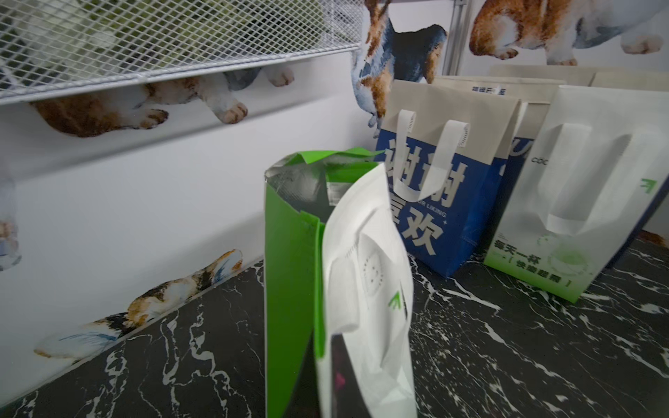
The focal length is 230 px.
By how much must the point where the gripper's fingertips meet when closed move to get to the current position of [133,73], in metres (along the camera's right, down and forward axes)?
(-0.152, -0.146, 0.087)

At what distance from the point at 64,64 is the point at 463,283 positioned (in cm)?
51.2

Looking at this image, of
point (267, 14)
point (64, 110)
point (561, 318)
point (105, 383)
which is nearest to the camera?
point (267, 14)

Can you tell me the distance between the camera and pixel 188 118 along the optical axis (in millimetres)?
316

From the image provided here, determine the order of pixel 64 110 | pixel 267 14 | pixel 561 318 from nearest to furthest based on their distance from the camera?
1. pixel 267 14
2. pixel 64 110
3. pixel 561 318

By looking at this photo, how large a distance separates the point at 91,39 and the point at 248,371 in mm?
351

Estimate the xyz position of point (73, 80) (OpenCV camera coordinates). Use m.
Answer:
(-0.179, -0.082, 0.164)

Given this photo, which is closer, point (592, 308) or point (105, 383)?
point (105, 383)

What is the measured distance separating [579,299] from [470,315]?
173 mm

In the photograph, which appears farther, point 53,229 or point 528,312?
point 528,312

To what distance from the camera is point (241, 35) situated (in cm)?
21.7

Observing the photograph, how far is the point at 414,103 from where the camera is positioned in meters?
0.366

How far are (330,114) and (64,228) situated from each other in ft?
1.361

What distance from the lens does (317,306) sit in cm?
8.1

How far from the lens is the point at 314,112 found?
1.419 ft

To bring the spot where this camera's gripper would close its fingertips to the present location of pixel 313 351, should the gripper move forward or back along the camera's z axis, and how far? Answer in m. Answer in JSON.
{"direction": "back", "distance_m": 0.024}

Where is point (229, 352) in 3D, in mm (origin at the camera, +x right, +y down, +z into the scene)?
(-137, 195, 328)

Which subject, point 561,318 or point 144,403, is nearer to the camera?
point 144,403

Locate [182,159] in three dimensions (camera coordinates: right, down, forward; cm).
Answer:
(-20.5, -5.9, 33.0)

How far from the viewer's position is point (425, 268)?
41.6 cm

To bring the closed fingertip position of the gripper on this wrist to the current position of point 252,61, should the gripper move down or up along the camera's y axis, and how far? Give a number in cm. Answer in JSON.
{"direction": "up", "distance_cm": 18.2}

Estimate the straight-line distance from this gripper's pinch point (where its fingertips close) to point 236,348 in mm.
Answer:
303

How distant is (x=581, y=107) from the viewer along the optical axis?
0.894 ft

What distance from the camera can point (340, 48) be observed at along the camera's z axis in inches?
11.06

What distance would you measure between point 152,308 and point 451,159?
0.518 m

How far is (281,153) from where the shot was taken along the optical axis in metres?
0.423

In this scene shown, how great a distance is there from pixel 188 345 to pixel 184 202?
0.195 m
